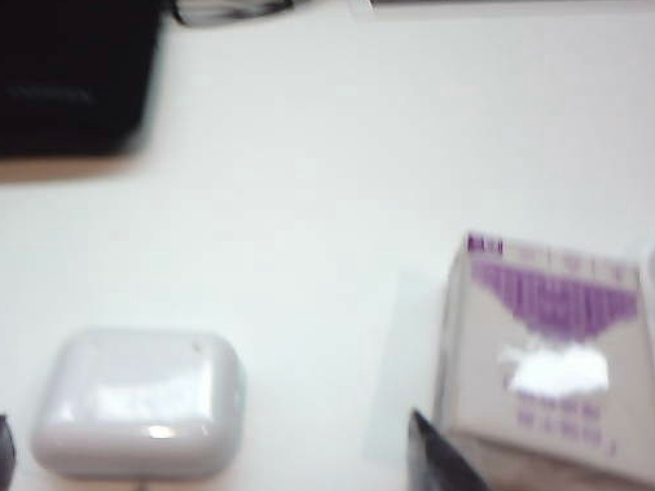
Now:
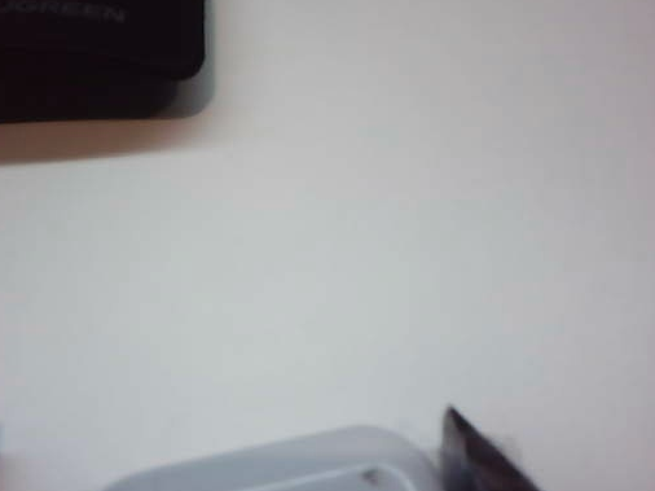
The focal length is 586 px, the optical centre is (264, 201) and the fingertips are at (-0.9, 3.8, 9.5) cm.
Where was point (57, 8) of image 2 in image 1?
[44, 91]
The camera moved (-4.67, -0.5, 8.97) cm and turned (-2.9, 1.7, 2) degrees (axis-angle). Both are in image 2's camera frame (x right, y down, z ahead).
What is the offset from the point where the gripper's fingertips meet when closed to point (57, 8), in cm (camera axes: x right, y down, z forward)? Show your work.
In image 1: (44, 91)
Lens distortion: small
Corrected for the turn = (44, 91) rotated by (2.9, -1.7, -2) degrees = (17, 67)
Disparity in y = 67 - 8 = 59 px
Pixels from centre = 67 - 201 = -134 px
Depth = (focal length · move down - pixels from centre · move ahead) / disparity = (586 · (-0.5) - (-134) · 8.97) / 59 = (-293 - (-1201.98)) / 59 = 908.98 / 59 = 15.4 cm
Right of the camera = (x - centre x) · depth / focal length = (57 - 264) · 15.4 / 586 = -5.4 cm
Down from the camera = (y - centre y) · depth / focal length = (8 - 201) · 15.4 / 586 = -5.1 cm
Offset = (right, down, depth) - fingertips = (-5.4, -5.1, 15.4) - (-0.9, 3.8, 9.5) = (-4.5, -8.9, 5.9) cm
Would closing now pinch that exact spot? no
